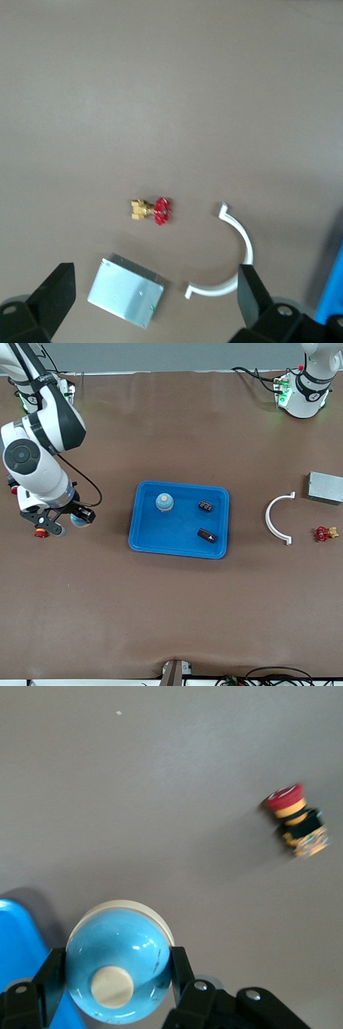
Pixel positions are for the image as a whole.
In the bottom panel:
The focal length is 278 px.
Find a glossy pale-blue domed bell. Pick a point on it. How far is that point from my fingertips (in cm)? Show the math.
Where the fingertips would meet: pixel (117, 959), depth ≈ 16.4 cm
Glossy pale-blue domed bell: pixel (118, 972), depth ≈ 12.5 cm
Forward = object depth - fingertip depth = 12.5 - 16.4 = -3.9 cm
Right of the fingertips ≈ 0.3 cm
Down from the fingertips ≈ -0.8 cm
Distance = √(forward² + right² + down²) = √((-3.9)² + 0.3² + (-0.8)²) = 4.0 cm
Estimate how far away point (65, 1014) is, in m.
0.325
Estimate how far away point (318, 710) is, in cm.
31.1
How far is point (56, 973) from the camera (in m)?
0.136
